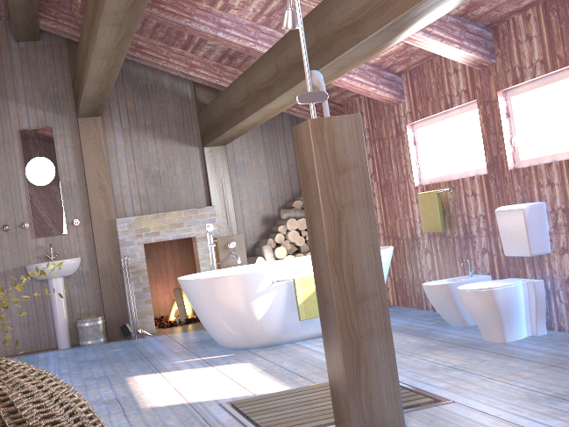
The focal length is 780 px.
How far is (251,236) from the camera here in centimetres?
910

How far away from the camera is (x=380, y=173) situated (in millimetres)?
8001

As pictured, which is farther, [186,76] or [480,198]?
[186,76]

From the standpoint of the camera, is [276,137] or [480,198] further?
[276,137]

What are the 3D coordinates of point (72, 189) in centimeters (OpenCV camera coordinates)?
(-235, -26, 851)

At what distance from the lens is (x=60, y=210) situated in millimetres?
8428

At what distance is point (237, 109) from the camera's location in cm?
726

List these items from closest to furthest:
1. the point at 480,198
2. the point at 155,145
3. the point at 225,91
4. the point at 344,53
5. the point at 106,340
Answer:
the point at 344,53, the point at 480,198, the point at 225,91, the point at 106,340, the point at 155,145

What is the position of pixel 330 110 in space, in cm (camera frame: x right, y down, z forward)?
(50, -115, 868)

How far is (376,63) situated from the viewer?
23.4 ft

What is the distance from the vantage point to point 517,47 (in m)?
5.50

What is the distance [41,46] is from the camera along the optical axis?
8486mm

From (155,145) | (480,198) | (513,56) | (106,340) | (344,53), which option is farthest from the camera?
(155,145)

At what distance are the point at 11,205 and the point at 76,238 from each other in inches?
30.6

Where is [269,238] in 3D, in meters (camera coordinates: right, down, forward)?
(-0.17, 0.29, 8.76)

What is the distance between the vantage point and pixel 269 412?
4.23 metres

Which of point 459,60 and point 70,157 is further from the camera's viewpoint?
point 70,157

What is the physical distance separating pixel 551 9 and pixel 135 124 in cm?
501

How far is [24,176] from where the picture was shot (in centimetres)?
837

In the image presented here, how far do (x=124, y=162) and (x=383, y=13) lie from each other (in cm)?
511

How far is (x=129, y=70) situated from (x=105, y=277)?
2.36 metres

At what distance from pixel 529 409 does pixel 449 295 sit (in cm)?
244

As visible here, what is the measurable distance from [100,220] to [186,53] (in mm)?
2049
